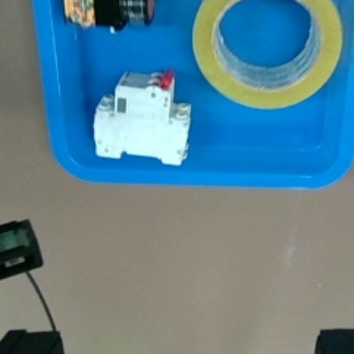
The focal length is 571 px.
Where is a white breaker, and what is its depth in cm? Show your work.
Position in the image: (141, 121)
Endpoints: (95, 112), (190, 120)
Span in pixels = sqrt((190 - 95)**2 + (120 - 112)**2) = 95 px
True span ~ 7.9 cm
Distance = focal length * true span / span in pixels = 571 * 7.9 / 95 = 47.5 cm
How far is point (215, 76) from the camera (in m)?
0.442
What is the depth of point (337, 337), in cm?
14.4
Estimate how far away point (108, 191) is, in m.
0.547
